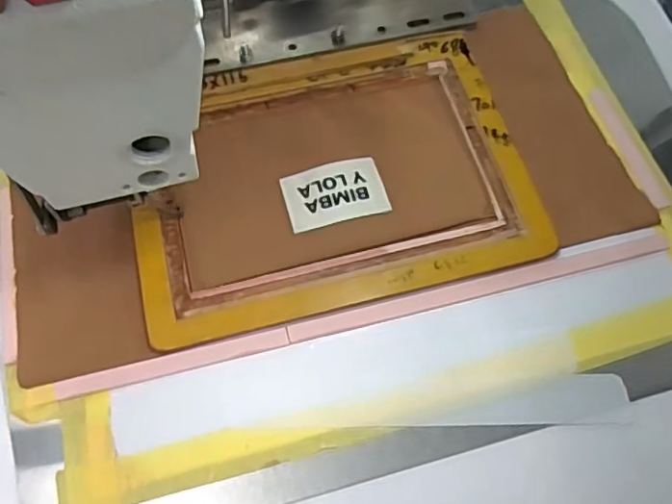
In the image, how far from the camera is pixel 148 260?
326 millimetres

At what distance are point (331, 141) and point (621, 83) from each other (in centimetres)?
21.2

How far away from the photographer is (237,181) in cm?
35.1

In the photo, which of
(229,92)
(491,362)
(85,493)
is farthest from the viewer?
(229,92)

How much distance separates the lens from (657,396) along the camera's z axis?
0.990 ft

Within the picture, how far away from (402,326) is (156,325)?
0.130 m

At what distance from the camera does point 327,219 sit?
34.1 centimetres

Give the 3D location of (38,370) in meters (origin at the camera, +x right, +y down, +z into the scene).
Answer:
(-0.150, 0.060, 0.300)

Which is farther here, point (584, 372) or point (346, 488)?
point (584, 372)

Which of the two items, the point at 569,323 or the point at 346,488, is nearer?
the point at 346,488

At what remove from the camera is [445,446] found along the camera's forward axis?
0.954 feet

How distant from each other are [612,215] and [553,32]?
0.466 ft

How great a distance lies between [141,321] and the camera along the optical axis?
1.022ft

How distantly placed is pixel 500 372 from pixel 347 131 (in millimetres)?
168

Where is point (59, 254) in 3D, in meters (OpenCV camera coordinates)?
(-0.154, 0.001, 0.328)

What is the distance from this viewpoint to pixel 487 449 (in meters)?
0.293

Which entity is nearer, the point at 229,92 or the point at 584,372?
the point at 584,372

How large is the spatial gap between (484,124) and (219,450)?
245 millimetres

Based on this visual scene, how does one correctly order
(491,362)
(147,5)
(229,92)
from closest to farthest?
(147,5) → (491,362) → (229,92)

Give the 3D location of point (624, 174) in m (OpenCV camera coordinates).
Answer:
(0.177, -0.048, 0.363)

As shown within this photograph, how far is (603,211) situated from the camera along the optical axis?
36.0 cm

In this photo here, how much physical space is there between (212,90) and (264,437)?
8.30 inches

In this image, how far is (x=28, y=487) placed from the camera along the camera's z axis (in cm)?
28.3
